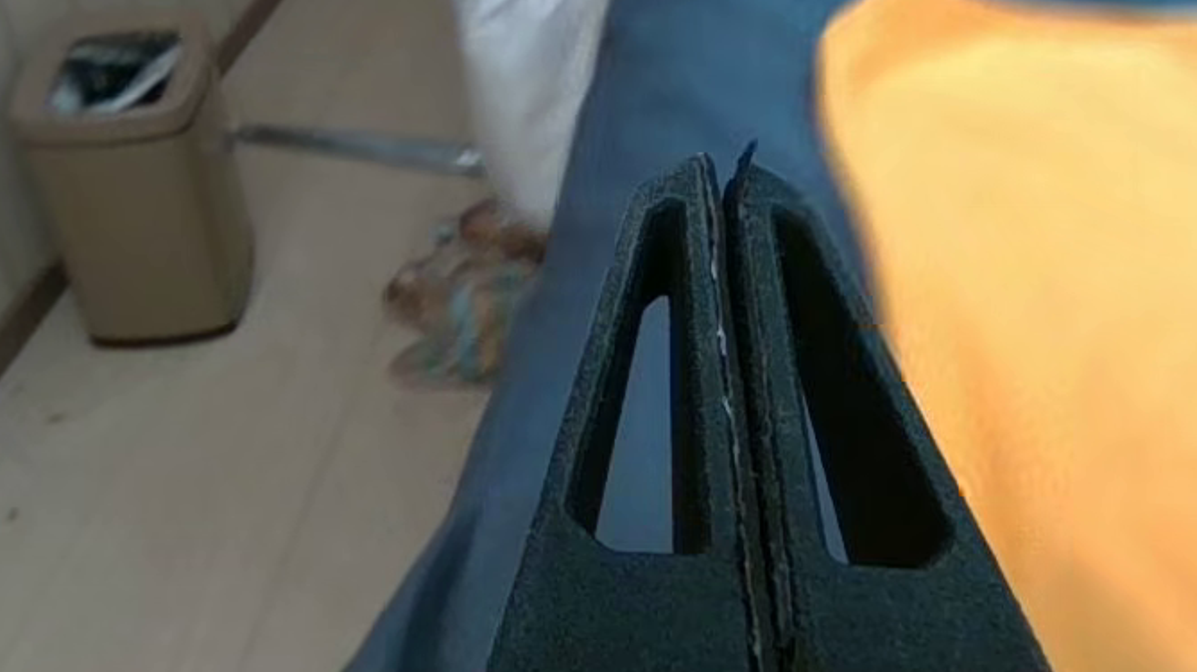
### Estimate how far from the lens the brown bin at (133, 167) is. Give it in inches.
40.8 in.

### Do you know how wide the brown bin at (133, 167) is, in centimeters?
16.2 cm.

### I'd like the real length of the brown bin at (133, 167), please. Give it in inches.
12.6 in.

